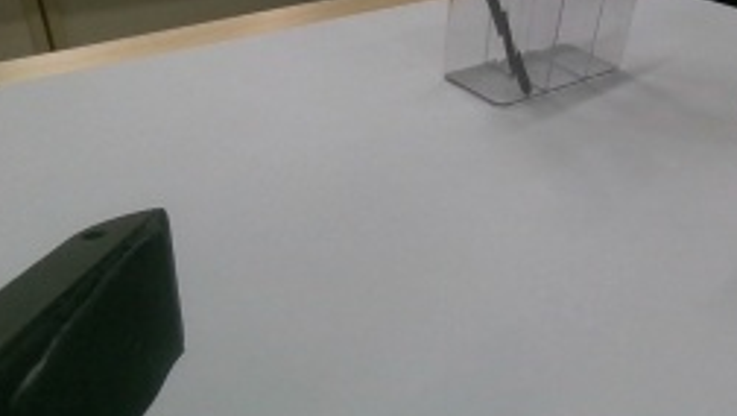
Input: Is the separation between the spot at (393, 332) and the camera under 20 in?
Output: yes
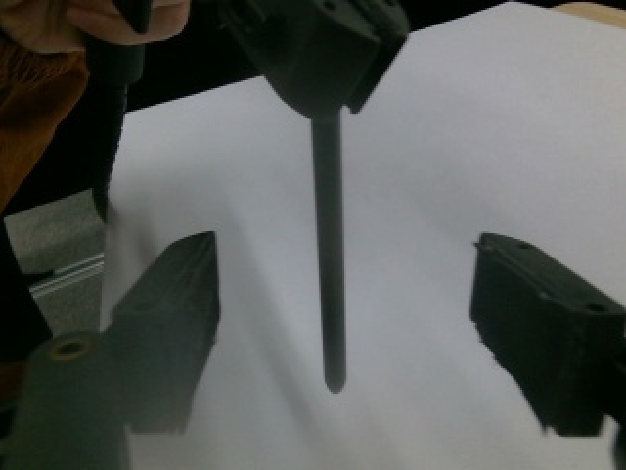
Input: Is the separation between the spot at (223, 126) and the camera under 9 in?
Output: no
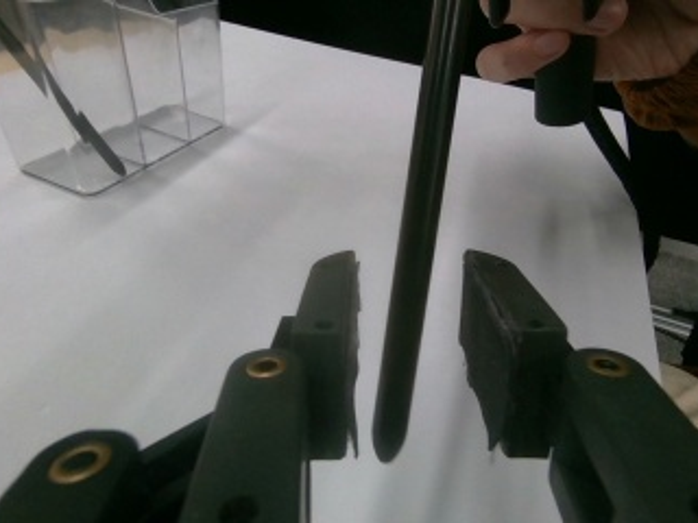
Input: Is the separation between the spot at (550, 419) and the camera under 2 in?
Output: no
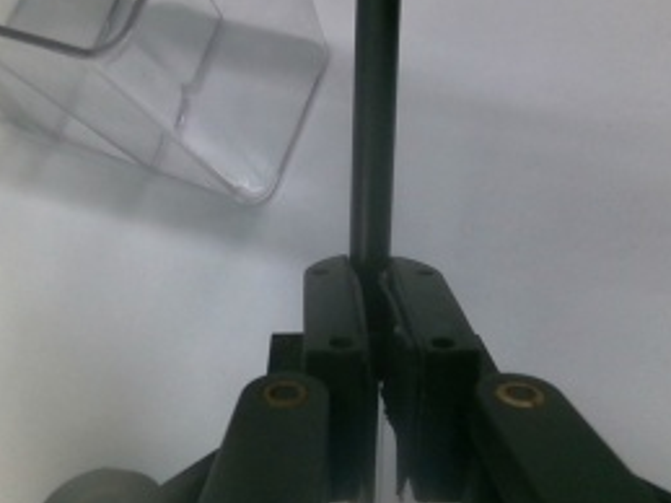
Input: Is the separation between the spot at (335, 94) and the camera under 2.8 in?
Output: no
